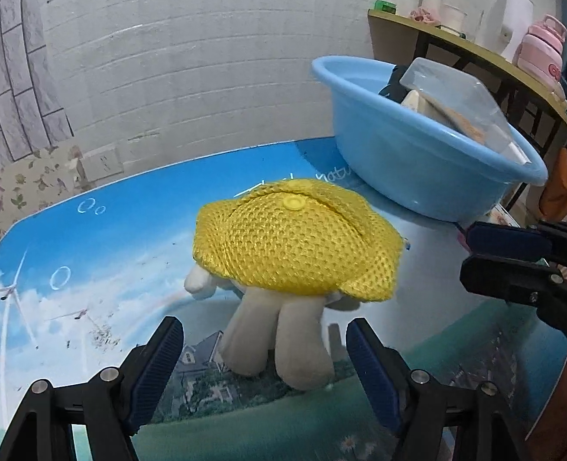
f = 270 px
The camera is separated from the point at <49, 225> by 7 inches.
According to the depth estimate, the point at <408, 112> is 5 inches from the camera.
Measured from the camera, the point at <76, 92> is 17 inches away.
